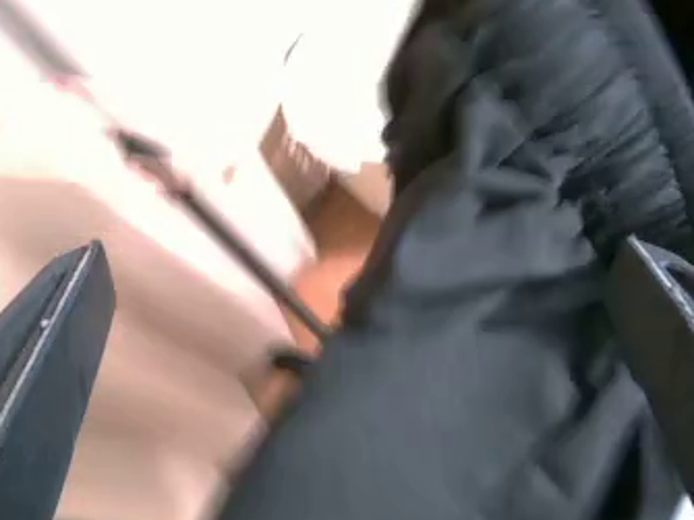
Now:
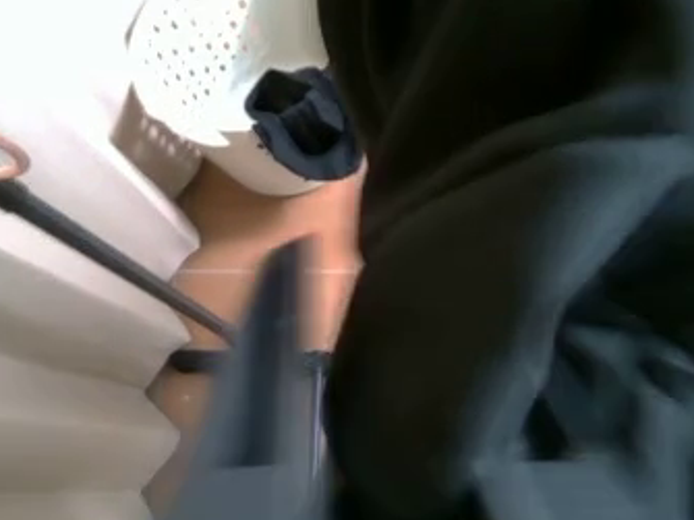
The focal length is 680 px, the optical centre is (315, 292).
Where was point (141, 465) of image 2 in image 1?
[222, 439]
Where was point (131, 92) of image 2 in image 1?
[279, 111]
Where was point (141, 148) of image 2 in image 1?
[281, 159]
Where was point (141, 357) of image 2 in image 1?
[245, 347]
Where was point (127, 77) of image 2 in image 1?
[282, 94]
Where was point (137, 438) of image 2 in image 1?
[226, 417]
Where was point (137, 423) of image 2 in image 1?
[229, 405]
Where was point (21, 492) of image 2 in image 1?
[124, 441]
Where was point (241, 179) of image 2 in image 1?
[359, 198]
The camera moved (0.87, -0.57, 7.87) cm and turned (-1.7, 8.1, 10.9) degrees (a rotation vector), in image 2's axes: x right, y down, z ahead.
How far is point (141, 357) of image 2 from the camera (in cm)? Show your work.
Same point in image 1: (245, 347)
Lens distortion: small
With the camera's turn undone = (245, 347) rotated by (1.7, -8.1, -10.9) degrees = (157, 350)
Parallax in x = 157 − 141 = 16 px
Pixels from centre = 157 − 315 = -158 px
Depth = (focal length × move right − pixels from centre × move ahead) / parallax = (680 × 0.87 − (-158) × 7.87) / 16 = (591.6 − (-1243.46)) / 16 = 1835.06 / 16 = 114.7 cm
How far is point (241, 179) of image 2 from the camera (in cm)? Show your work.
Same point in image 1: (359, 198)
Lens distortion: small
With the camera's turn undone = (359, 198) rotated by (1.7, -8.1, -10.9) degrees = (243, 180)
Parallax in x = 243 − 241 = 2 px, too small to triangulate
Depth ≈ 124.1 cm
